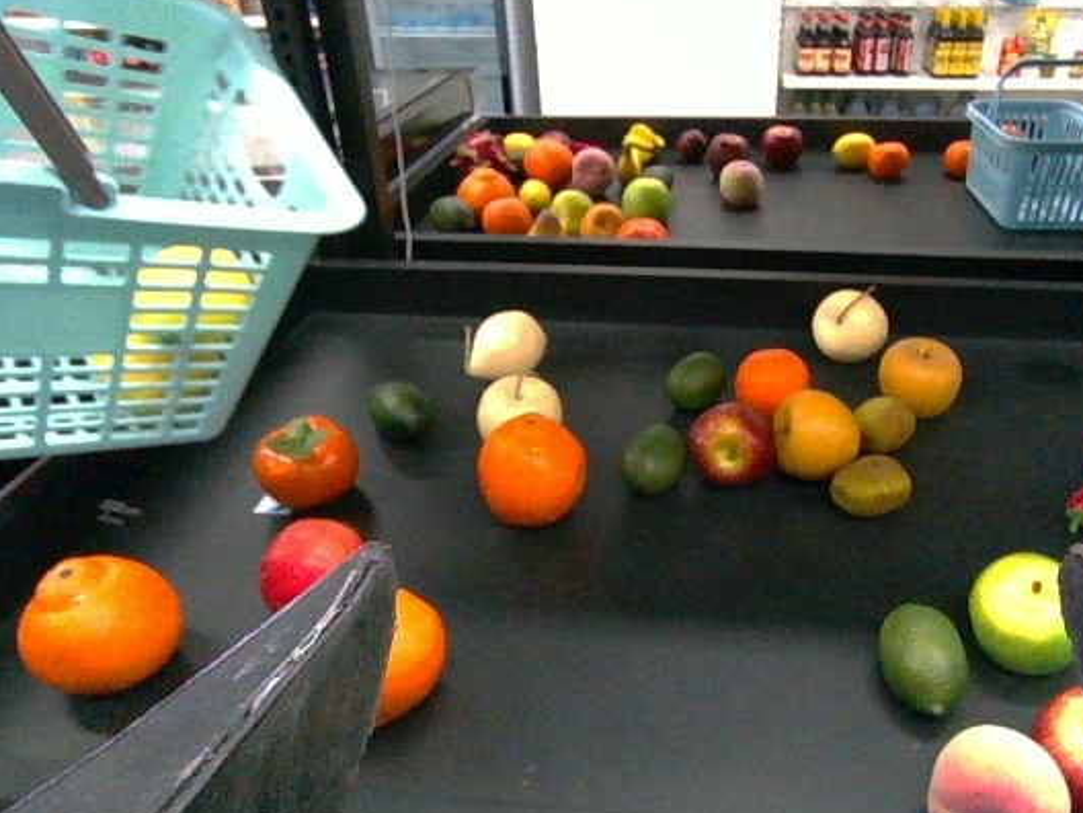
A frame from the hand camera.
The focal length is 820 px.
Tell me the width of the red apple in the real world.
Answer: My estimate is 80 mm.
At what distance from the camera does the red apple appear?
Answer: It's roughly 766 mm from the lens.
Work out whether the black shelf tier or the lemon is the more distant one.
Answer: The farther one is the lemon.
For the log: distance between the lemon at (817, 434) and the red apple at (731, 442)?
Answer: ~83 mm
